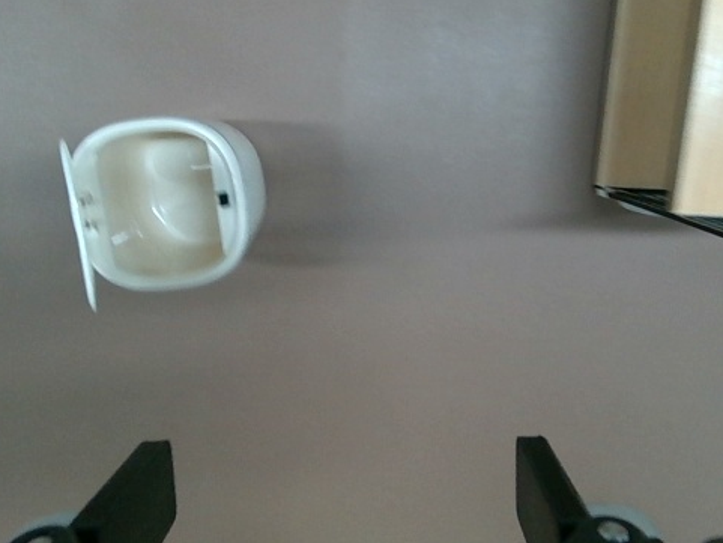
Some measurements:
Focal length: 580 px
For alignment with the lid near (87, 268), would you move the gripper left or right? Left, judging by the image.
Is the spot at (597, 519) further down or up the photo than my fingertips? The spot at (597, 519) is further down in the photo.
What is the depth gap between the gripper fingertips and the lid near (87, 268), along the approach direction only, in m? Approximately 0.299 m.
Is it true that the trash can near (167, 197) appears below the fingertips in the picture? Nope.
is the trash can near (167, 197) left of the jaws Yep.
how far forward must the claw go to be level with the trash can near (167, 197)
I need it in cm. The trash can near (167, 197): 36.0 cm.
